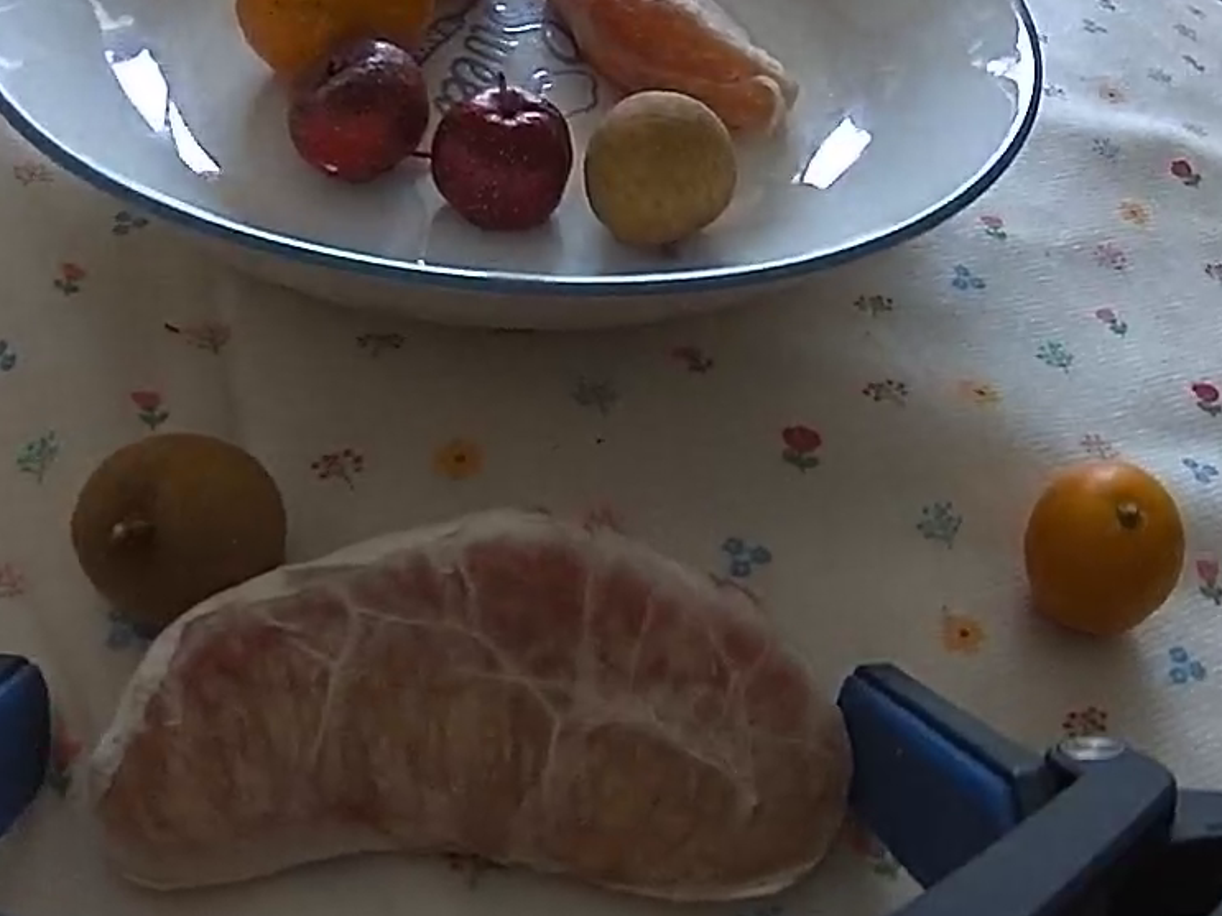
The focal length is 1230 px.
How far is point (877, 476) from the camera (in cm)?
18.3
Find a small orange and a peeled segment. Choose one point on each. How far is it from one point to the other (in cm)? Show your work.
Small orange: pixel (1104, 530), depth ≈ 15.4 cm
Peeled segment: pixel (502, 684), depth ≈ 13.5 cm
Offset across the image ≈ 8.8 cm
Depth offset = 15.4 - 13.5 = 1.9 cm
Total distance = √(offset across the image² + depth offset²) = √(8.8² + 1.9²) = 9.0 cm
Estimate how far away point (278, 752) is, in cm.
13.4
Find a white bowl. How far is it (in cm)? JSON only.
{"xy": [109, 46], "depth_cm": 23.2}
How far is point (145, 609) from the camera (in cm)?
15.4
